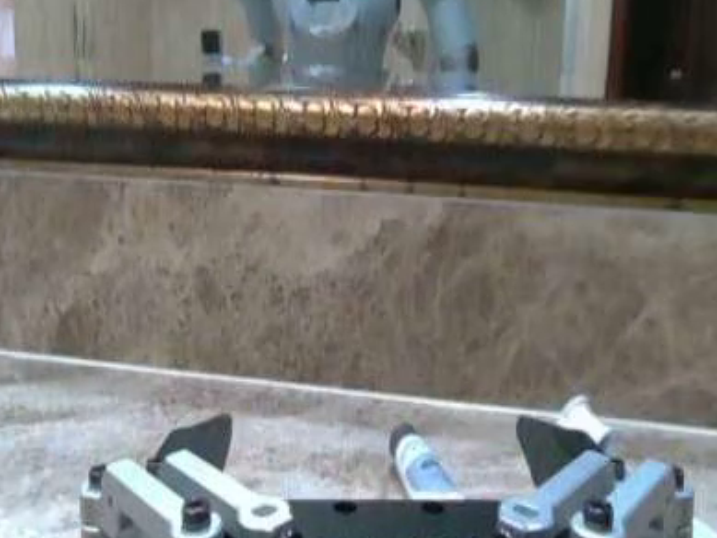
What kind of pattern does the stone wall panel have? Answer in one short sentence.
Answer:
It has a mottled brown marbled pattern with lighter veins.
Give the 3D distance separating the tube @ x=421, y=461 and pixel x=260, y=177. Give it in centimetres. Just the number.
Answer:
21.2
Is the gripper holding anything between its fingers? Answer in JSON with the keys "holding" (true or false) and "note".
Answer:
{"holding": false, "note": "the fingers are apart and nothing is gripped between them"}
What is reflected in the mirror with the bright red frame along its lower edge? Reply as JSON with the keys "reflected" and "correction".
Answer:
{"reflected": "part of a grey figure, with pale cabinet-like panels behind it", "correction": "the frame is gold and dark brown, not bright red"}
